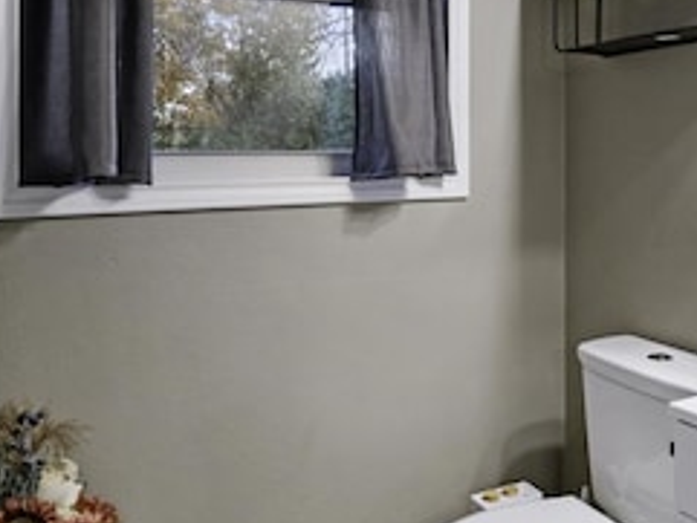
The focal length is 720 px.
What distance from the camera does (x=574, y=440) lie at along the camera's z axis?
2092 millimetres

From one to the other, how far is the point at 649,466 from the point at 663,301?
1.26ft

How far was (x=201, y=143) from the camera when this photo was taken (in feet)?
5.71

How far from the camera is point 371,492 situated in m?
1.91

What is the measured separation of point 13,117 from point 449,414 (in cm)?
124

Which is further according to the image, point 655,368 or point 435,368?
point 435,368

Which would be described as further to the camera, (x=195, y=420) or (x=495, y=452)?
(x=495, y=452)

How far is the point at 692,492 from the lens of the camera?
110 centimetres

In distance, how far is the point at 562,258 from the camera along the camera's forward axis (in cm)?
203

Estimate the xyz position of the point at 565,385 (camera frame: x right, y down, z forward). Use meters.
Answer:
(0.65, 0.35, 2.10)

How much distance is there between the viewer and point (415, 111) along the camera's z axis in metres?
1.72

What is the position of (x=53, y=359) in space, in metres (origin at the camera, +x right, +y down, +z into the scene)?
(-0.56, 0.17, 1.60)

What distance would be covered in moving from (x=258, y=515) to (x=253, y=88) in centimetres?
99

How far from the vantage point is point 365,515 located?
1.92 metres

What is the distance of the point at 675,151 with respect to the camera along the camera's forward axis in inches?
63.0

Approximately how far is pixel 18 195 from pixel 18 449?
477 mm

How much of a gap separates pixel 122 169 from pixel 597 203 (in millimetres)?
1181

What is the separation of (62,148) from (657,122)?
52.0 inches

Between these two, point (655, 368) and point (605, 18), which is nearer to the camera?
point (655, 368)

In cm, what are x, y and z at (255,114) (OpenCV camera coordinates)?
(-21, -37, 177)

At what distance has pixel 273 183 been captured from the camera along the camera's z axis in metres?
1.71
